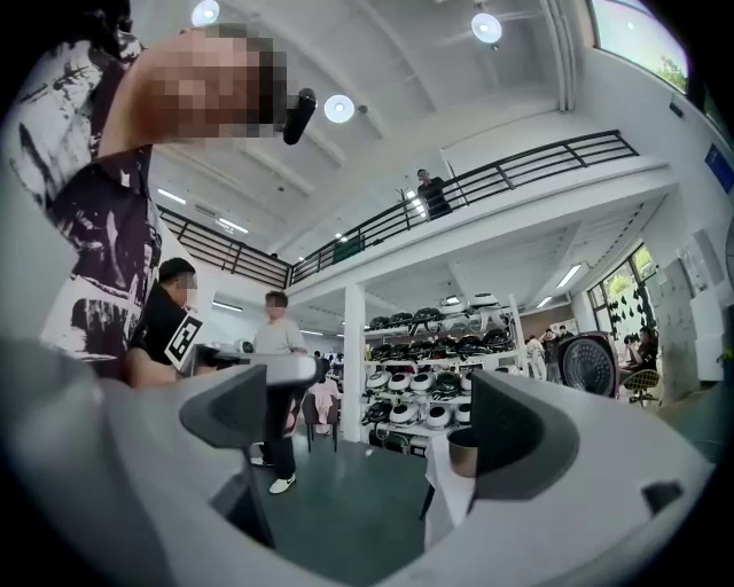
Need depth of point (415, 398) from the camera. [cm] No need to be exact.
Around 175 cm

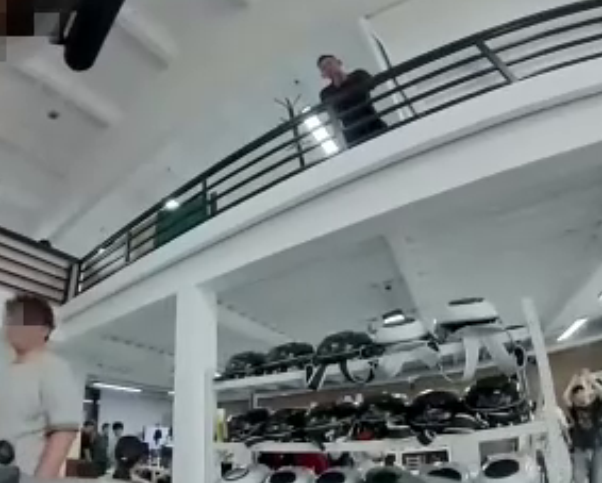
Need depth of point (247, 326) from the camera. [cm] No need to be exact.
Around 399 cm

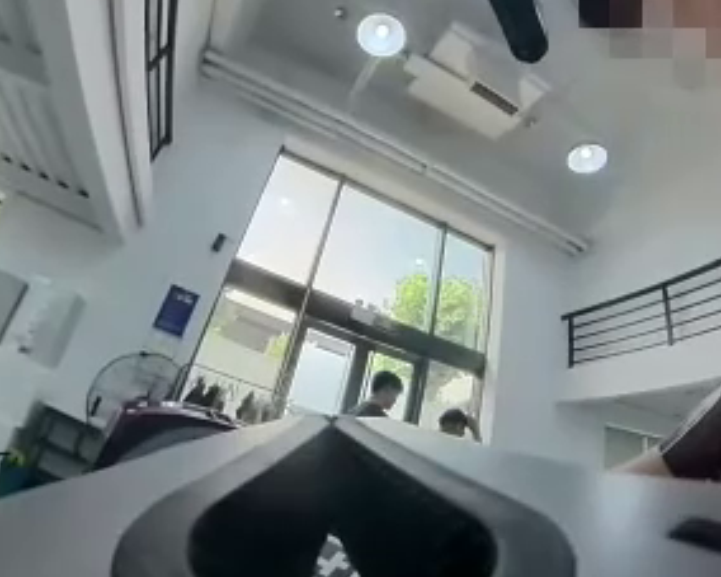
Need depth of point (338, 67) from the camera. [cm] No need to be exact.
Around 482 cm

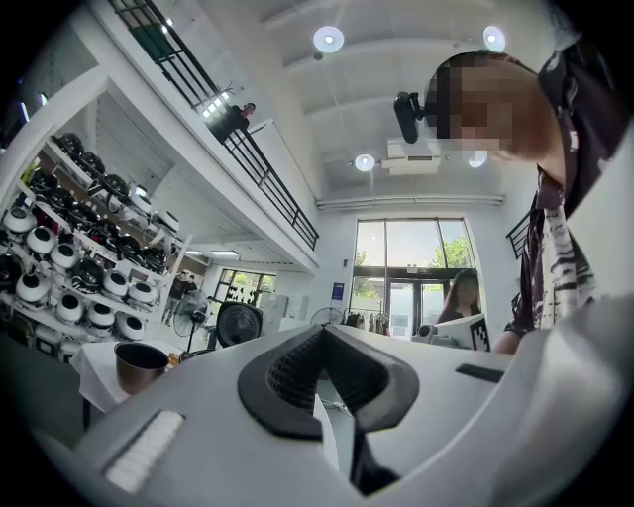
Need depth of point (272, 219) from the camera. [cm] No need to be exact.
Around 261 cm

